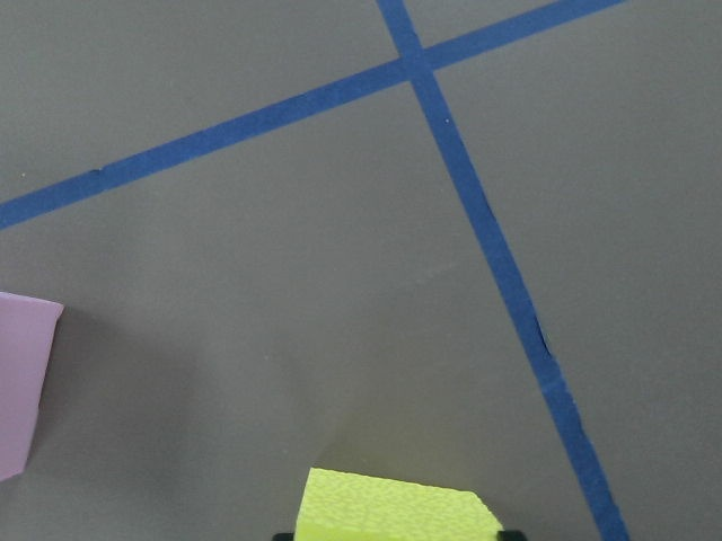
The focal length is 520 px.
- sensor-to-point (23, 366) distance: 18 centimeters
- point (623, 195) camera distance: 21 centimeters
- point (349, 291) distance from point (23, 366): 12 centimeters
